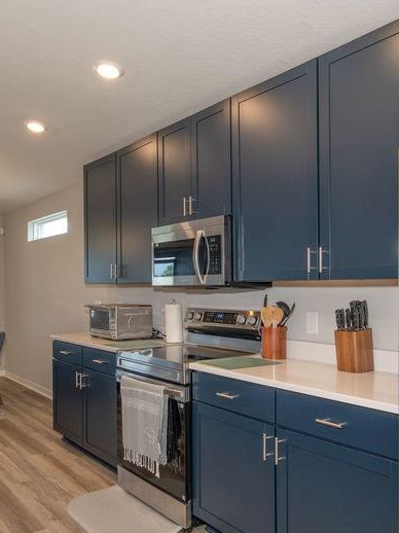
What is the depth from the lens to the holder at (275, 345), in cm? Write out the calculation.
Edges: (273, 326), (273, 360)
Actual span across the line of sight ~ 20.4 cm
Span in pixels = 360 - 326 = 34 px
Focal length ~ 500 px
Depth = focal length * actual span / span in pixels = 500 * 20.4 / 34 = 300.0 cm
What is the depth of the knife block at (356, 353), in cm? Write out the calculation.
Edges: (354, 330), (354, 373)
Actual span across the line of sight ~ 21.5 cm
Span in pixels = 373 - 330 = 43 px
Depth = focal length * actual span / span in pixels = 500 * 21.5 / 43 = 250.0 cm
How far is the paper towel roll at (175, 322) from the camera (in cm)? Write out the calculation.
Edges: (173, 300), (174, 343)
Actual span across the line of sight ~ 32.0 cm
Span in pixels = sqrt((174 - 173)**2 + (343 - 300)**2) = 43 px
Depth = focal length * actual span / span in pixels = 500 * 32.0 / 43 = 372.1 cm
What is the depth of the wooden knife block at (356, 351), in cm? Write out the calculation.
Edges: (354, 330), (354, 373)
Actual span across the line of sight ~ 21.5 cm
Span in pixels = 373 - 330 = 43 px
Depth = focal length * actual span / span in pixels = 500 * 21.5 / 43 = 250.0 cm
